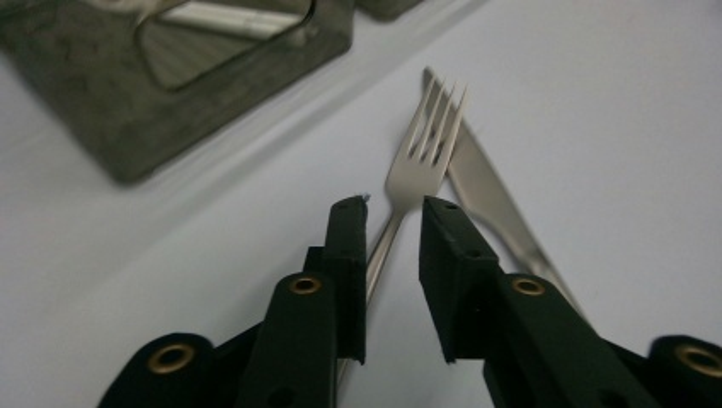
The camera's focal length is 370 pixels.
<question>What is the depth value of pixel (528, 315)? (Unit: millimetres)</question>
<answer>63</answer>
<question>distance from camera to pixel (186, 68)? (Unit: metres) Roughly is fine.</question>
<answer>0.21</answer>
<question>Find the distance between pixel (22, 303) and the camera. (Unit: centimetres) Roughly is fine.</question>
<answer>14</answer>
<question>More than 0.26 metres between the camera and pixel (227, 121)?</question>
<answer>No.</answer>
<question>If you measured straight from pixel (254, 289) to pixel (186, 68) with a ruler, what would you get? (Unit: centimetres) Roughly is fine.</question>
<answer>14</answer>
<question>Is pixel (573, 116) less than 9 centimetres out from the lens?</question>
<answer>No.</answer>
